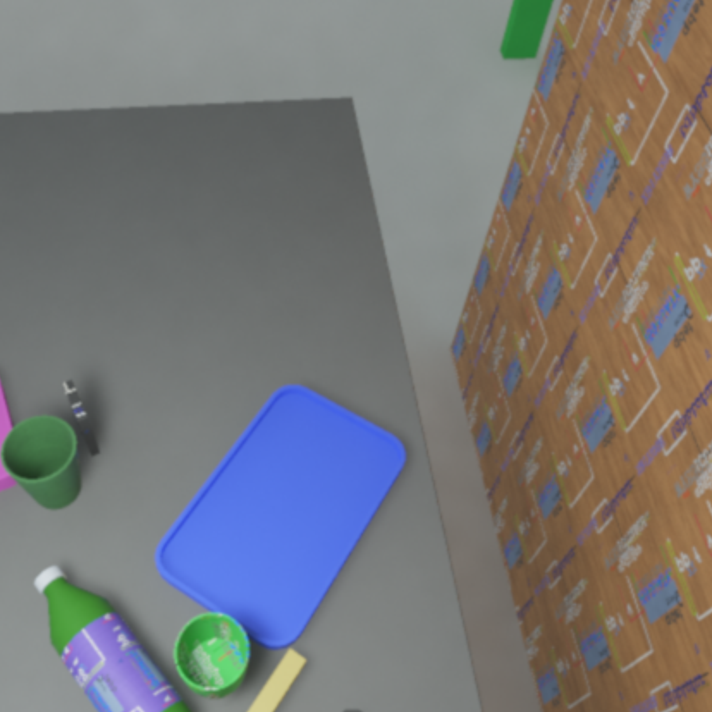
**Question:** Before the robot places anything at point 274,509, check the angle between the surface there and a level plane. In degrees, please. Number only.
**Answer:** 0

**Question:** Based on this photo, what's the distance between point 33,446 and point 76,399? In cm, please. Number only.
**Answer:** 7

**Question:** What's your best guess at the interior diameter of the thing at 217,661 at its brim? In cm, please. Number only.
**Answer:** 7

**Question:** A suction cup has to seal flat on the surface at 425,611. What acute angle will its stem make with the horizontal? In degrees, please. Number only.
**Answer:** 90

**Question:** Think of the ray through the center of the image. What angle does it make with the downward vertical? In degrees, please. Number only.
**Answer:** 35

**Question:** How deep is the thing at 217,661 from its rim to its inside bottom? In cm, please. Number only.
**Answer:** 7

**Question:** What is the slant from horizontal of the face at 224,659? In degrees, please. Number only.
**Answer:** 0

